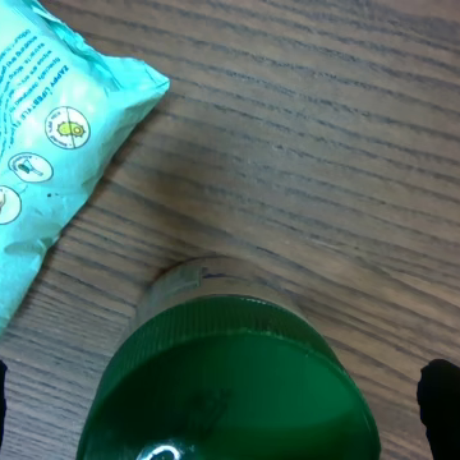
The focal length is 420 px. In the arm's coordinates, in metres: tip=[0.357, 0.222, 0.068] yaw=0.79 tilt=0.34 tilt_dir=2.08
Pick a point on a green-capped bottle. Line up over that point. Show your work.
Green-capped bottle: at (228, 387)
Going straight down, the gripper lands at: (221, 380)
Offset right in the image ≈ 0.000 m
Offset up in the image ≈ 0.004 m
Image right, in the arm's axes = (cos(yaw), sin(yaw)) = (cos(0.79), sin(0.79)) = (0.704, 0.710)
Image up, in the arm's axes = (-sin(yaw), cos(yaw)) = (-0.710, 0.704)
Move = offset right · image right + offset up · image up = 0.000 · (0.704, 0.710) + 0.004 · (-0.710, 0.704) = (-0.003, 0.003) m
New position = tip + move = (0.357, 0.222) + (-0.003, 0.003) = (0.354, 0.225) m
Distance to move = √((-0.003)² + 0.003²) = 0.004 m
Already lined up (within 0.02 m)? 0.004 < 0.02, so yes
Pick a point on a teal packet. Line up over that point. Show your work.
Teal packet: at (9, 114)
Going straight down, the gripper lands at: (221, 380)
Offset right in the image ≈ -0.058 m
Offset up in the image ≈ 0.065 m
Image right, in the arm's axes = (cos(yaw), sin(yaw)) = (cos(0.79), sin(0.79)) = (0.704, 0.710)
Image up, in the arm's axes = (-sin(yaw), cos(yaw)) = (-0.710, 0.704)
Move = offset right · image right + offset up · image up = -0.058 · (0.704, 0.710) + 0.065 · (-0.710, 0.704) = (-0.087, 0.005) m
New position = tip + move = (0.357, 0.222) + (-0.087, 0.005) = (0.270, 0.227) m
Distance to move = √((-0.087)² + 0.005²) = 0.087 m
Already lined up (within 0.02 m)? 0.087 ≥ 0.02, so no
